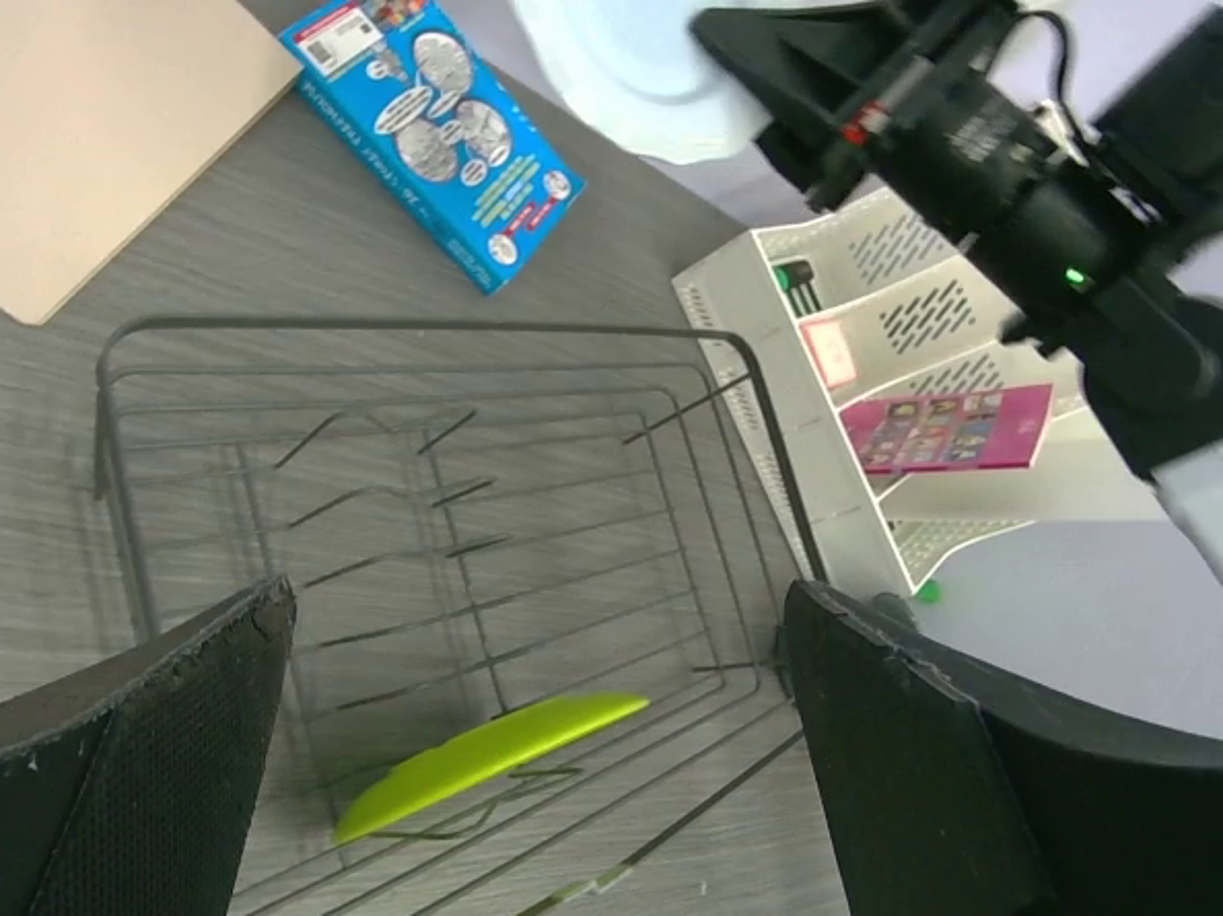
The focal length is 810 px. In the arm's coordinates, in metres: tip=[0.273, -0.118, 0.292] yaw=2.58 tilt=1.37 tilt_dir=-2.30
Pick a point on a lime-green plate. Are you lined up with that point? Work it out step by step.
Lime-green plate: pixel (538, 729)
Where the gripper would land if lowered straight down: (132, 749)
Error right in the image ≈ 0.109 m
Error up in the image ≈ 0.003 m
Image right, in the arm's axes = (cos(yaw), sin(yaw)) = (cos(2.58), sin(2.58)) = (-0.846, 0.533)
Image up, in the arm's axes = (-sin(yaw), cos(yaw)) = (-0.533, -0.846)
Move = error right · image right + error up · image up = 0.109 · (-0.846, 0.533) + 0.003 · (-0.533, -0.846) = (-0.094, 0.056) m
Target = tip + move = (0.273, -0.118) + (-0.094, 0.056) = (0.179, -0.062) m
Length of the move = √((-0.094)² + 0.056²) = 0.109 m
Lined up (within 0.02 m)? 0.109 ≥ 0.02, so no
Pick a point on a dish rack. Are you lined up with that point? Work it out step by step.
Dish rack: pixel (511, 515)
Where the gripper would land if lowered straight down: (132, 749)
Error right in the image ≈ 0.191 m
Error up in the image ≈ 0.159 m
Image right, in the arm's axes = (cos(yaw), sin(yaw)) = (cos(2.58), sin(2.58)) = (-0.846, 0.533)
Image up, in the arm's axes = (-sin(yaw), cos(yaw)) = (-0.533, -0.846)
Move = error right · image right + error up · image up = 0.191 · (-0.846, 0.533) + 0.159 · (-0.533, -0.846) = (-0.246, -0.033) m
Target = tip + move = (0.273, -0.118) + (-0.246, -0.033) = (0.027, -0.151) m
Length of the move = √((-0.246)² + (-0.033)²) = 0.248 m
Lined up (within 0.02 m)? 0.248 ≥ 0.02, so no
